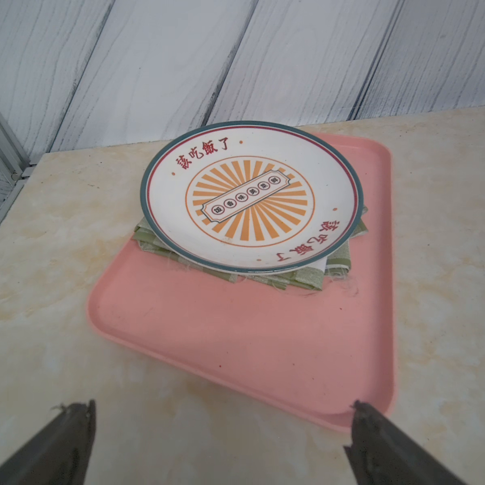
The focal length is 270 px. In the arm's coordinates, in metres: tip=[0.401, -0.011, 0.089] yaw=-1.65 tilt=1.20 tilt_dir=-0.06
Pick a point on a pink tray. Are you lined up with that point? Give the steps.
Pink tray: pixel (254, 336)
Spot straight below the gripper: (218, 451)
Error right in the picture ≈ 0.028 m
Error up in the picture ≈ 0.063 m
Picture right, in the arm's axes = (cos(yaw), sin(yaw)) = (cos(-1.65), sin(-1.65)) = (-0.079, -0.997)
Picture up, in the arm's axes = (-sin(yaw), cos(yaw)) = (0.997, -0.079)
Move = error right × picture right + error up × picture up = 0.028 × (-0.079, -0.997) + 0.063 × (0.997, -0.079) = (0.061, -0.033) m
Goal = tip + move = (0.401, -0.011) + (0.061, -0.033) = (0.462, -0.044) m
Distance to move = √(0.061² + (-0.033)²) = 0.069 m
Lined up (within 0.02 m)? 0.069 ≥ 0.02, so no
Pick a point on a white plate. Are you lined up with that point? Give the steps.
White plate: pixel (249, 196)
Spot straight below the gripper: (218, 451)
Error right in the picture ≈ 0.037 m
Error up in the picture ≈ 0.191 m
Picture right, in the arm's axes = (cos(yaw), sin(yaw)) = (cos(-1.65), sin(-1.65)) = (-0.079, -0.997)
Picture up, in the arm's axes = (-sin(yaw), cos(yaw)) = (0.997, -0.079)
Move = error right × picture right + error up × picture up = 0.037 × (-0.079, -0.997) + 0.191 × (0.997, -0.079) = (0.188, -0.052) m
Goal = tip + move = (0.401, -0.011) + (0.188, -0.052) = (0.589, -0.063) m
Distance to move = √(0.188² + (-0.052)²) = 0.195 m
Lined up (within 0.02 m)? 0.195 ≥ 0.02, so no
